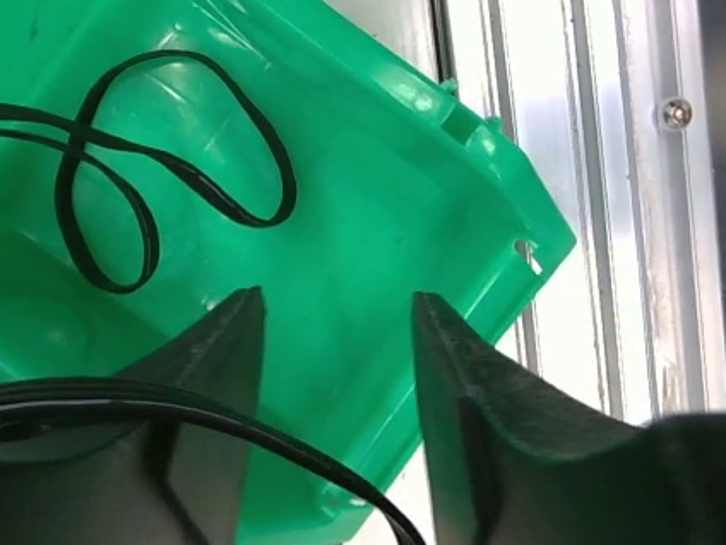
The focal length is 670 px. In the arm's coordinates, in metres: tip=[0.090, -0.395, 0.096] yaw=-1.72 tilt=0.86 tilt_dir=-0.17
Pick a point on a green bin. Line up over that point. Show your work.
Green bin: pixel (375, 203)
Spot straight below the gripper: (341, 268)
Error right in the picture ≈ 0.012 m
Error up in the picture ≈ 0.023 m
Picture right, in the arm's axes = (cos(yaw), sin(yaw)) = (cos(-1.72), sin(-1.72)) = (-0.149, -0.989)
Picture up, in the arm's axes = (-sin(yaw), cos(yaw)) = (0.989, -0.149)
Move = error right × picture right + error up × picture up = 0.012 × (-0.149, -0.989) + 0.023 × (0.989, -0.149) = (0.021, -0.015) m
Goal = tip + move = (0.090, -0.395) + (0.021, -0.015) = (0.111, -0.410) m
Length of the move = √(0.021² + (-0.015)²) = 0.026 m
Lined up to begin with (within 0.02 m)? 0.026 ≥ 0.02, so no
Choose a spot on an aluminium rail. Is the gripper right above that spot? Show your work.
Aluminium rail: pixel (581, 151)
Spot straight below the gripper: (341, 268)
Error right in the picture ≈ 0.084 m
Error up in the picture ≈ 0.040 m
Picture right, in the arm's axes = (cos(yaw), sin(yaw)) = (cos(-1.72), sin(-1.72)) = (-0.149, -0.989)
Picture up, in the arm's axes = (-sin(yaw), cos(yaw)) = (0.989, -0.149)
Move = error right × picture right + error up × picture up = 0.084 × (-0.149, -0.989) + 0.040 × (0.989, -0.149) = (0.027, -0.089) m
Goal = tip + move = (0.090, -0.395) + (0.027, -0.089) = (0.117, -0.484) m
Length of the move = √(0.027² + (-0.089)²) = 0.093 m
Lined up (within 0.02 m)? 0.093 ≥ 0.02, so no
